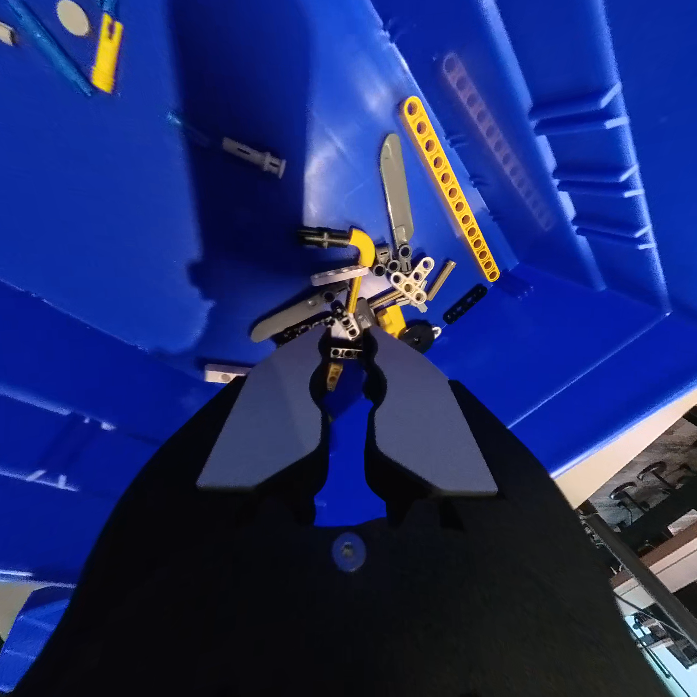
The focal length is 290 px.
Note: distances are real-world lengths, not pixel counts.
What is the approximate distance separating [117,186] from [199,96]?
49 millimetres

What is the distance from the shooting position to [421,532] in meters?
0.05

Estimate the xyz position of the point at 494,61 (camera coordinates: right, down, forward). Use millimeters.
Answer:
(44, -86, 88)

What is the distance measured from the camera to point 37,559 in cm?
8.6

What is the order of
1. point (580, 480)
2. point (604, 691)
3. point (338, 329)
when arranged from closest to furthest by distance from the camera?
1. point (604, 691)
2. point (338, 329)
3. point (580, 480)

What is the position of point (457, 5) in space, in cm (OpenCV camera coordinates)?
(3.1, -9.8, 8.3)

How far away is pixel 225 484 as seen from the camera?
63 mm

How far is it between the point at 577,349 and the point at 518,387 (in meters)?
0.03

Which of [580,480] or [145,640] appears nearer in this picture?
[145,640]

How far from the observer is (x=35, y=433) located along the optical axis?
0.10 m

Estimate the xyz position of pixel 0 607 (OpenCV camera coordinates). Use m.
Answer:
(-0.458, 0.341, 0.386)

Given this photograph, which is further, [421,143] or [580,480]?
[580,480]

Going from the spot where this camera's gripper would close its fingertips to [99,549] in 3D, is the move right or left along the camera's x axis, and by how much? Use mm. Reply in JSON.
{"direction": "left", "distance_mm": 44}

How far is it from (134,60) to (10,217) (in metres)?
0.08

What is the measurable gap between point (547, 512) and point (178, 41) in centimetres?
17.9

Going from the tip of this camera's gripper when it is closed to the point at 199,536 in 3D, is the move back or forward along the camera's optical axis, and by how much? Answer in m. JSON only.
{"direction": "back", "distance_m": 0.089}

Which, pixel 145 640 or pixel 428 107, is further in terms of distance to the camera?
pixel 428 107

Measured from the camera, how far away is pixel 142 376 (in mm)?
149

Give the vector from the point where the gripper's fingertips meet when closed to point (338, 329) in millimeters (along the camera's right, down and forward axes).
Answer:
(-6, -3, 36)

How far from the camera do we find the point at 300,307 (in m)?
0.16

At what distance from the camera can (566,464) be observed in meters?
0.12

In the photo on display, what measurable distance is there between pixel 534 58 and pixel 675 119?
0.04 metres

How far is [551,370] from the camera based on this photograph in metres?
0.14

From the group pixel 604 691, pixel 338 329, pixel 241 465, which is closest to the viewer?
pixel 604 691

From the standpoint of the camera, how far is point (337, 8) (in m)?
0.11

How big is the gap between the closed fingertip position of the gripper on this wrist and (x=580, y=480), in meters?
0.42

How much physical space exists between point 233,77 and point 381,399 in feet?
0.43
